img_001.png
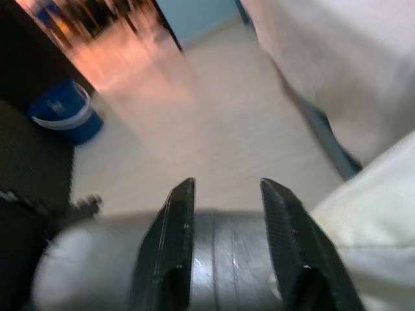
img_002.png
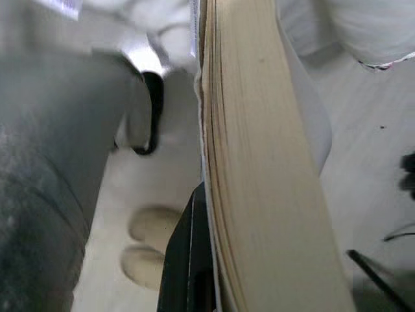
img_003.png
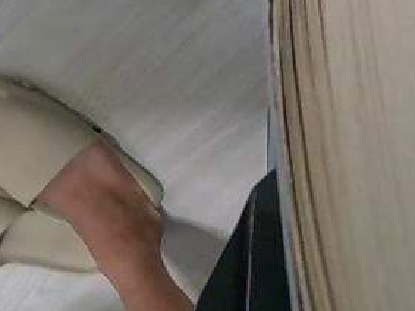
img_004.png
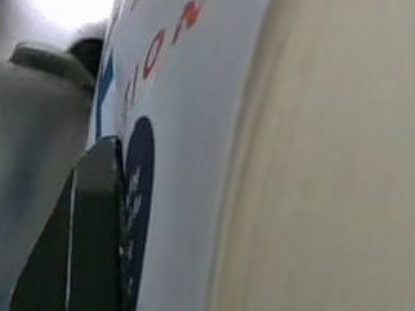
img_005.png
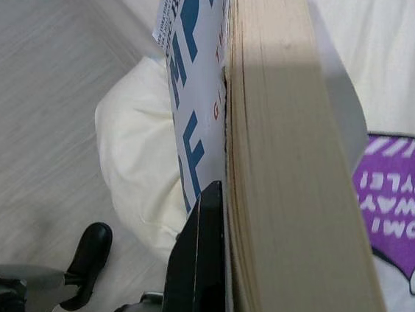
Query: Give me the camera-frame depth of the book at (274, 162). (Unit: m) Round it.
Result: 0.07
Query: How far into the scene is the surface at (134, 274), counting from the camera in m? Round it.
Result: 0.66
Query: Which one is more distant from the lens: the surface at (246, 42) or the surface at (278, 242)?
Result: surface at (246, 42)
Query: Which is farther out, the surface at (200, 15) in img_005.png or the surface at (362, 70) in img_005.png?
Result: surface at (362, 70) in img_005.png
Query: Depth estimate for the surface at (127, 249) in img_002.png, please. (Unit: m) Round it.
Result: 0.66
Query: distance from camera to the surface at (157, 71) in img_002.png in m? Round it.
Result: 0.56
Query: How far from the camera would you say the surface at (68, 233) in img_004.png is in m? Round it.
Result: 0.08
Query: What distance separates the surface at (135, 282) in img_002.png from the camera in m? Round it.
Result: 0.66
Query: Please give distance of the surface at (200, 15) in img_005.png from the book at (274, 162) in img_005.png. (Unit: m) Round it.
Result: 0.09
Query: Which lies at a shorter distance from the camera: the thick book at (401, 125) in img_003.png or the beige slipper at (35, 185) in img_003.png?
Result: thick book
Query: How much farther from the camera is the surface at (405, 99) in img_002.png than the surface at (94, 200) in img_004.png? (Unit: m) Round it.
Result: 0.54
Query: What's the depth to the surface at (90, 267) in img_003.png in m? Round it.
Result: 0.71
